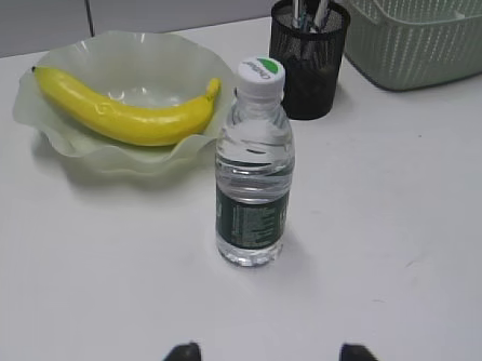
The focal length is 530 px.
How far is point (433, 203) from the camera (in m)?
0.513
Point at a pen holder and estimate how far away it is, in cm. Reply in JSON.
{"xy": [308, 53], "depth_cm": 53.7}
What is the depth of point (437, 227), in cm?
49.2
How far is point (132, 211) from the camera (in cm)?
48.2
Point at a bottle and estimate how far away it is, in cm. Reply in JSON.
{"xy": [255, 156], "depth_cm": 36.5}
